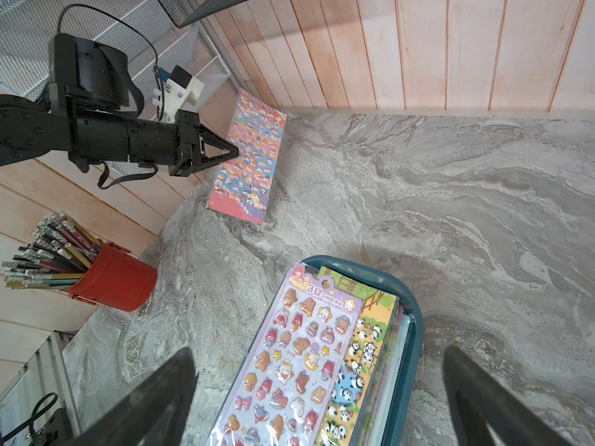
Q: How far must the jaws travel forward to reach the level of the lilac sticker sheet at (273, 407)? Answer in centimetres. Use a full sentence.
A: The along-axis distance from the fingertips to the lilac sticker sheet at (273, 407) works out to 7.9 centimetres.
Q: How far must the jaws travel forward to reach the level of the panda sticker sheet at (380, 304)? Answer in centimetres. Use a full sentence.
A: The along-axis distance from the fingertips to the panda sticker sheet at (380, 304) works out to 13.8 centimetres.
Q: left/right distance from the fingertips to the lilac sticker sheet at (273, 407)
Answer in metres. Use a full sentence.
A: The left-right offset of the lilac sticker sheet at (273, 407) with respect to the end effector is 0.046 metres to the left.
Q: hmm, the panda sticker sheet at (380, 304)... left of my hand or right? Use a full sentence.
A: Relative to the gripper, the panda sticker sheet at (380, 304) is on the right.
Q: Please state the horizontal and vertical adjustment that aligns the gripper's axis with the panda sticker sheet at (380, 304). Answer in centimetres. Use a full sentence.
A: Aligning the claw with the panda sticker sheet at (380, 304) in the tool frame takes 6.2 centimetres to the right and 10.5 centimetres down.
